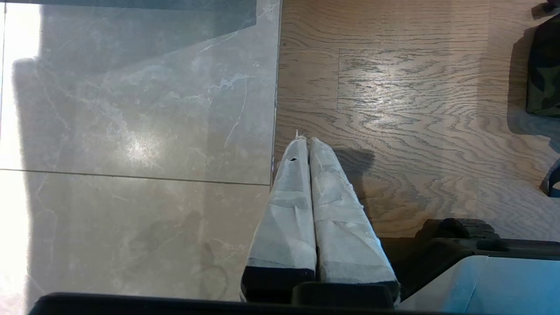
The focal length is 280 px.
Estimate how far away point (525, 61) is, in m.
0.59
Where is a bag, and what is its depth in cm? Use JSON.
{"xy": [544, 69], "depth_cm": 54.1}
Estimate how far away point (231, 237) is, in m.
0.61
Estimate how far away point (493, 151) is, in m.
0.59
